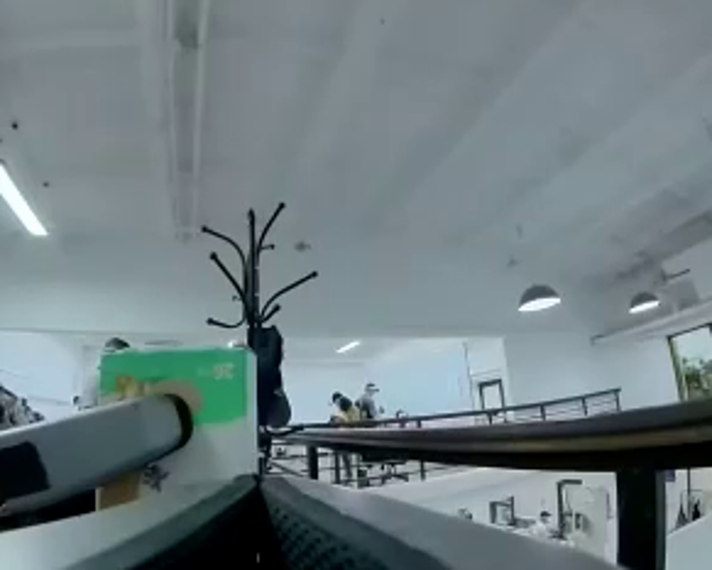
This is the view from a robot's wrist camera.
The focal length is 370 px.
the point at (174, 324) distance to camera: 193.7in
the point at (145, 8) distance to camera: 79.7in
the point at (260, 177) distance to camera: 178.8in
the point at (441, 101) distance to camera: 152.5in
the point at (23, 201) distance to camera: 107.1in
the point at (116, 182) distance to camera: 148.0in
